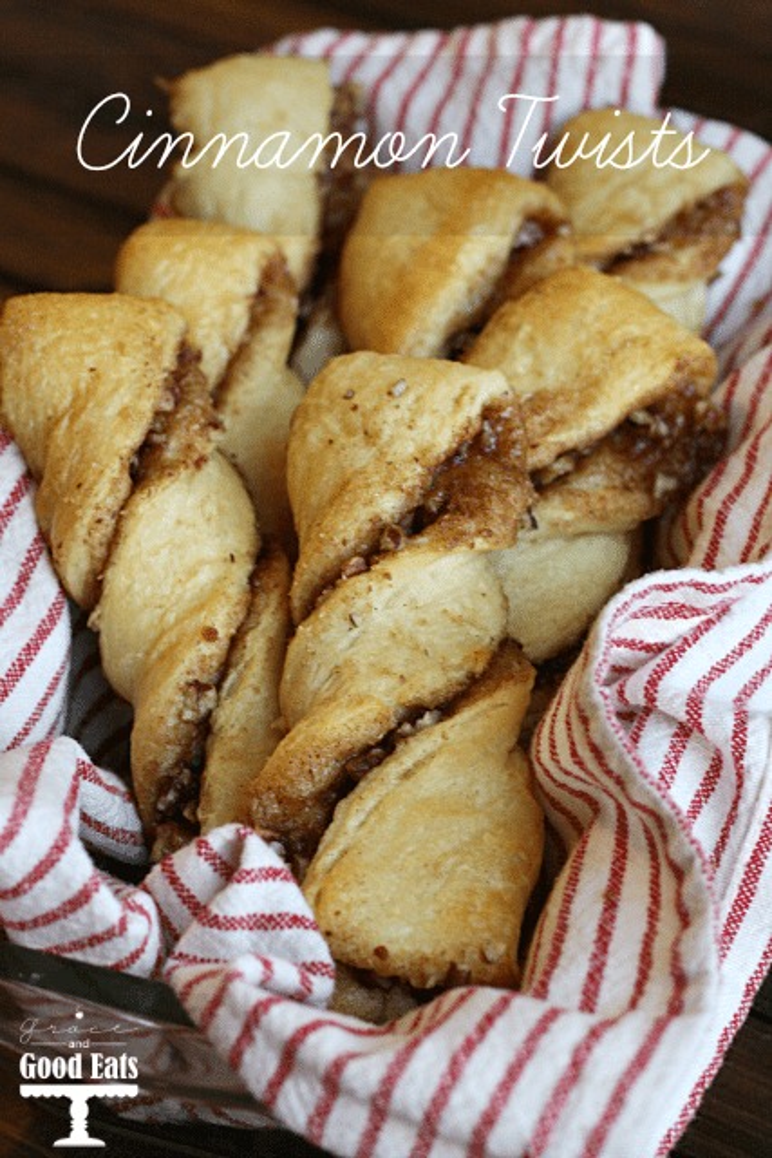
### Guess how far the surface at (369, 473) is from the lens. Give it in cm. Use a full sentence.
From where the picture was taken, the surface at (369, 473) is about 40.8 centimeters away.

### How far is the cinnamon twist pastry at (404, 641) from where the picture was taken in cm? Use a full sentence.
The camera sees the cinnamon twist pastry at (404, 641) at a depth of 39.4 centimeters.

### Along the viewing direction, how far away is the surface at (96, 395) in cm? Use a full sentence.
Looking through the camera, the surface at (96, 395) is about 42.6 centimeters away.

### Range to the surface at (293, 212) in cm? Use a full sentence.
From the viewpoint of this photo, the surface at (293, 212) is 49.5 centimeters away.

